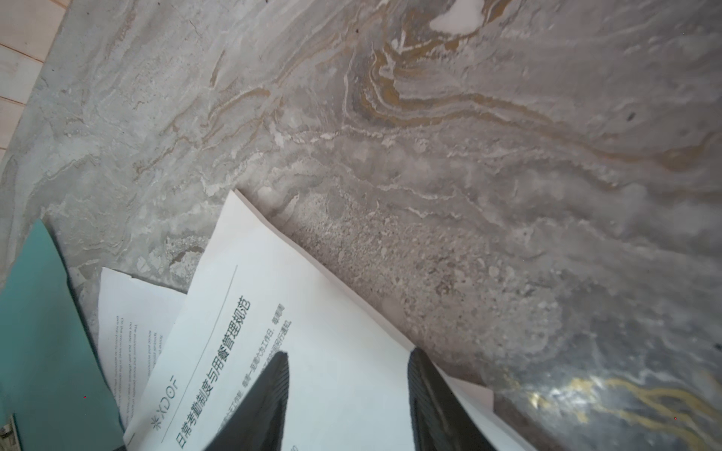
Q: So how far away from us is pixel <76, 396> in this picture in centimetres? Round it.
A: The estimated depth of pixel <76, 396> from the camera is 20 cm.
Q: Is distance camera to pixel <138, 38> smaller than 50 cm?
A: yes
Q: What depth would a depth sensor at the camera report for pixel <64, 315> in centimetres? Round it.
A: Pixel <64, 315> appears at a camera distance of 23 cm.
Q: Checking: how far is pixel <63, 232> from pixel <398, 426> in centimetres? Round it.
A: Pixel <63, 232> and pixel <398, 426> sit about 34 cm from each other.
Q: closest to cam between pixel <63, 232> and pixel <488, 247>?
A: Between pixel <63, 232> and pixel <488, 247>, the one that comes first in depth is pixel <488, 247>.
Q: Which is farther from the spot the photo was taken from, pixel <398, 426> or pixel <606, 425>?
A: Of pixel <398, 426> and pixel <606, 425>, the one sitting further away is pixel <398, 426>.
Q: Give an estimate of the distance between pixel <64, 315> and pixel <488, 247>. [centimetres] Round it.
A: The Euclidean distance from pixel <64, 315> to pixel <488, 247> measures 34 cm.
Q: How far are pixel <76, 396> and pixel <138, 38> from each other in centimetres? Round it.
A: Pixel <76, 396> and pixel <138, 38> sit about 27 cm from each other.
